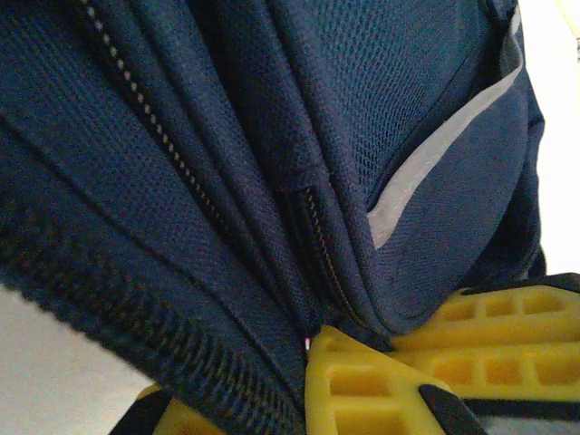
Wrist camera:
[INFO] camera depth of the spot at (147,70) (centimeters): 5.3
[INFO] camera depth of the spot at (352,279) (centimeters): 8.0
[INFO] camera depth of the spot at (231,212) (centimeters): 6.6
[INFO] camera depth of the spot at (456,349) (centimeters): 10.4
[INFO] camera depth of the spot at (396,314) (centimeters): 9.7
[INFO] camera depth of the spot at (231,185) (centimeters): 6.5
